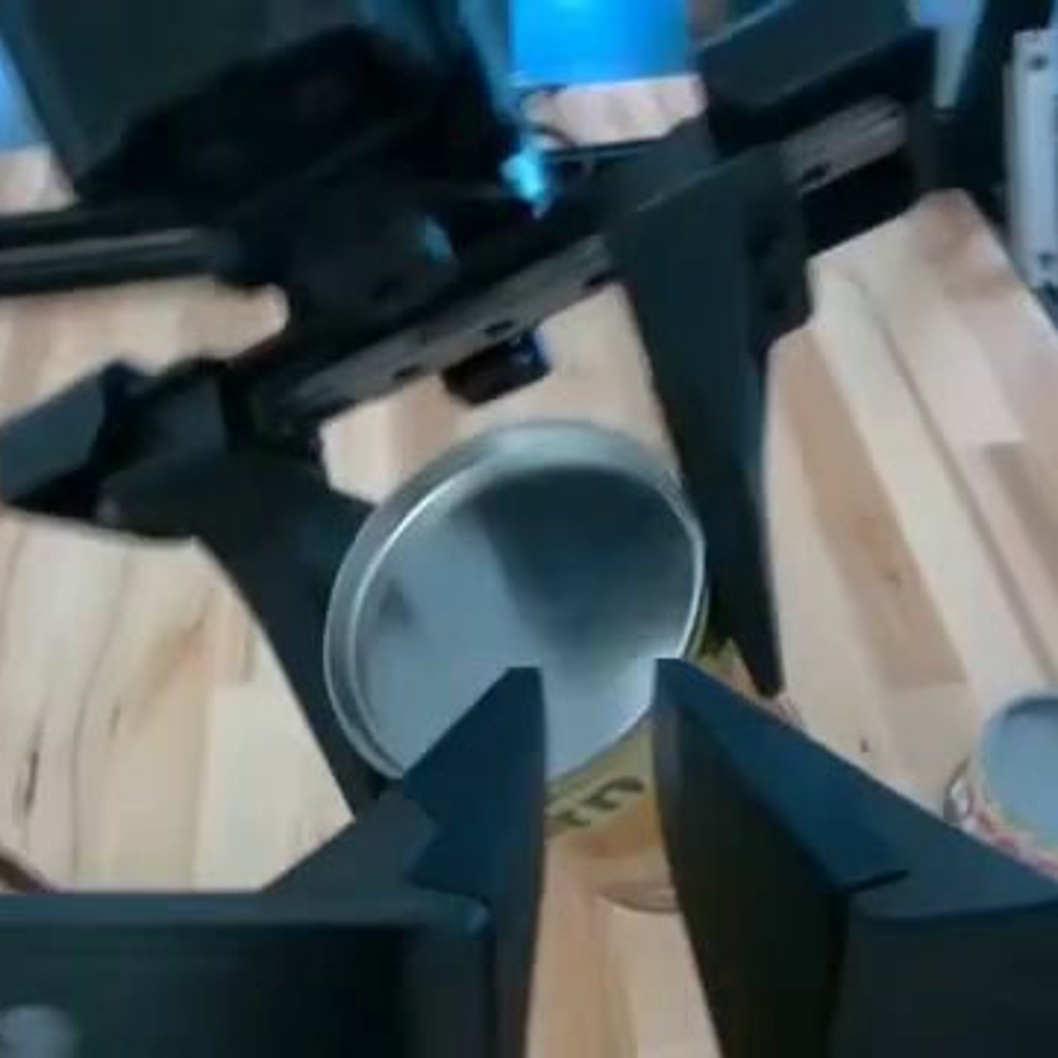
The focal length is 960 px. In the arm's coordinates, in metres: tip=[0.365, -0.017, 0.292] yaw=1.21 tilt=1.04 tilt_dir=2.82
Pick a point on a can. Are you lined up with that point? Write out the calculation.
Can: pixel (1056, 792)
Where the gripper would land if it went straight down: (589, 850)
Error right in the image ≈ 0.180 m
Error up in the image ≈ 0.097 m
Image right, in the arm's axes = (cos(yaw), sin(yaw)) = (cos(1.21), sin(1.21)) = (0.353, 0.936)
Image up, in the arm's axes = (-sin(yaw), cos(yaw)) = (-0.936, 0.353)
Move = error right × image right + error up × image up = 0.180 × (0.353, 0.936) + 0.097 × (-0.936, 0.353) = (-0.027, 0.203) m
Goal = tip + move = (0.365, -0.017) + (-0.027, 0.203) = (0.338, 0.186) m
Distance to move = √((-0.027)² + 0.203²) = 0.205 m
Lined up (within 0.02 m)? 0.205 ≥ 0.02, so no
